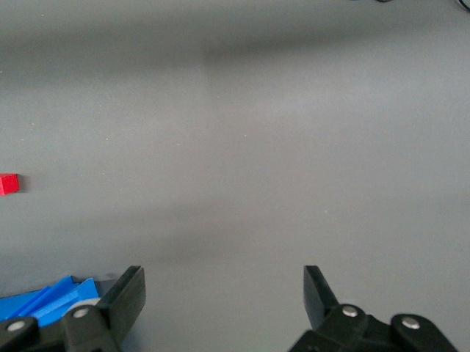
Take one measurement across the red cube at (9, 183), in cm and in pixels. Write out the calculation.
True size ≈ 4.1 cm
Edges: (9, 173), (9, 193)
Size in the image = 193 - 173 = 20 px
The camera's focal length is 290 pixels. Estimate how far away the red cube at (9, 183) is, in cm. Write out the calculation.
Distance from the camera = focal length · true size / size in the image = 290 · 4.1 / 20 = 59.5 cm
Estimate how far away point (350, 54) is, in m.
0.515
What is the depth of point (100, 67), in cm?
52.9
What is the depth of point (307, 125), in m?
0.540
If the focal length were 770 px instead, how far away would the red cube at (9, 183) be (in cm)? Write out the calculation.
Distance from the camera = focal length · true size / size in the image = 770 · 4.1 / 20 = 157.8 cm
